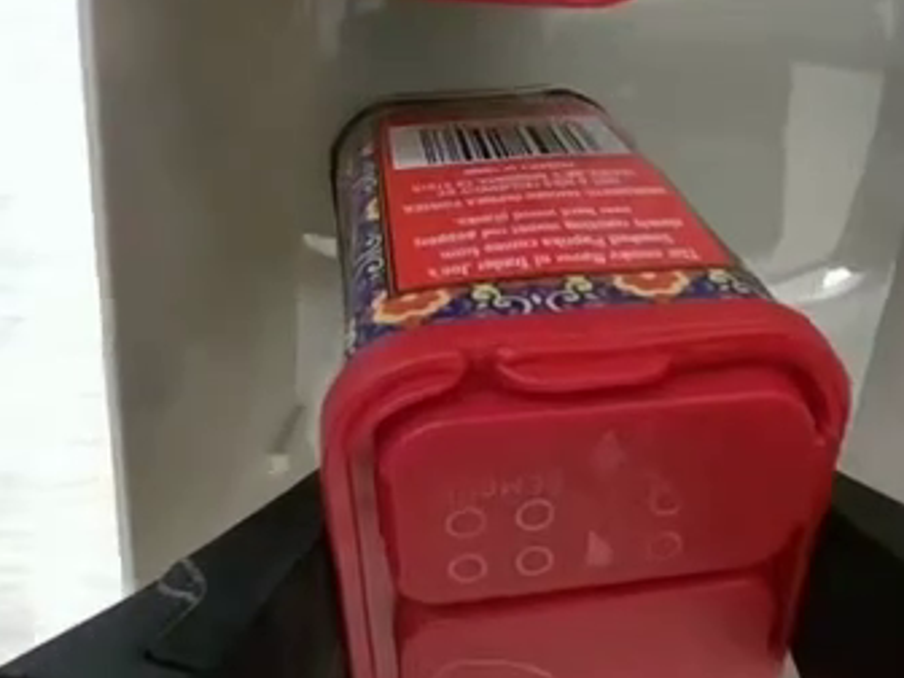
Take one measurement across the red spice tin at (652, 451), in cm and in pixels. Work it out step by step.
Real size: about 4.9 cm
Opposite edges: (321, 469), (839, 441)
Size in pixels = sqrt((839 - 321)^2 + (469 - 441)^2) = 519 px
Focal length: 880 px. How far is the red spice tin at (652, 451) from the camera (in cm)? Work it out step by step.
Depth = focal length * real size / size in pixels = 880 * 4.9 / 519 = 8.3 cm
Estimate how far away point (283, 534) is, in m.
0.081
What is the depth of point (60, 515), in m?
0.207
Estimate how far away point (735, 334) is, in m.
0.079
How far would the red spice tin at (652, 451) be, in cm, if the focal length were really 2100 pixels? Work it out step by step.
Depth = focal length * real size / size in pixels = 2100 * 4.9 / 519 = 19.8 cm
